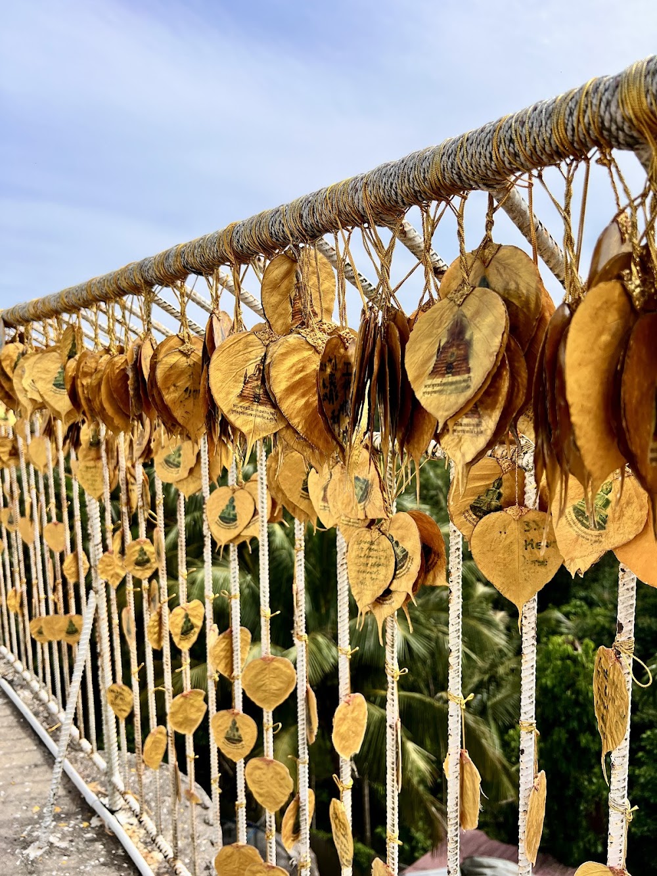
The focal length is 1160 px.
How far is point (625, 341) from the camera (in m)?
0.716
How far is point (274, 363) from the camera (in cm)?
92.8
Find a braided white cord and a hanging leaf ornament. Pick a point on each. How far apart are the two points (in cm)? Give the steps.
Braided white cord: at (264, 637), depth ≈ 132.6 cm
Hanging leaf ornament: at (596, 375), depth ≈ 71.5 cm
Difference across the image ≈ 35.8 cm
Depth difference = 132.6 − 71.5 = 61.1 cm
Distance = √(difference across the image² + depth difference²) = √(35.8² + 61.1²) = 70.8 cm
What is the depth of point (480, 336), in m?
0.774
